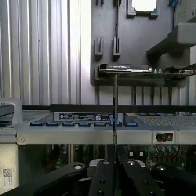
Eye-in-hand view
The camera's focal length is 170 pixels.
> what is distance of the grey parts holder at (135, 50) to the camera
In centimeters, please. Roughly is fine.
36
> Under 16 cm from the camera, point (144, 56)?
No.
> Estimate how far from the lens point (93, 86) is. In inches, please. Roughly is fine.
14
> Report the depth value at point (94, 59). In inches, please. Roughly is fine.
14
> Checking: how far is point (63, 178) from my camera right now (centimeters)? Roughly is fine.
9
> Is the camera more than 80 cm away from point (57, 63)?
No.
